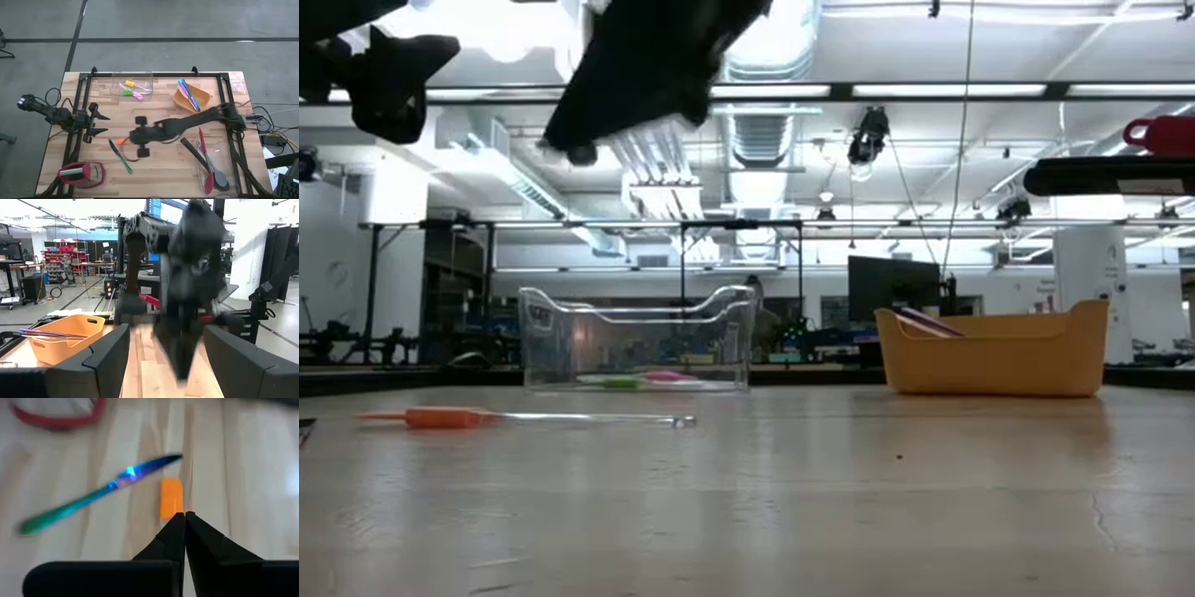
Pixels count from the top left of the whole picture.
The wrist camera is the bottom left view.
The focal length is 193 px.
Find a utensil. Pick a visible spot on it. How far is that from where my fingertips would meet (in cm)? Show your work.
Where the fingertips would meet: pixel (189, 523), depth ≈ 10.9 cm
Utensil: pixel (94, 495), depth ≈ 24.8 cm
Ahead = object depth - fingertip depth = 24.8 - 10.9 = 13.9 cm
Right of the fingertips ≈ -10.8 cm
Down from the fingertips ≈ -1.2 cm
Total distance = sqrt(ahead^2 + right^2 + down^2) = sqrt(13.9^2 + (-10.8)^2 + (-1.2)^2) = 17.6 cm
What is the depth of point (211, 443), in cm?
31.8
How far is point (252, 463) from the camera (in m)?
0.316
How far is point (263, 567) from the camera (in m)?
0.035
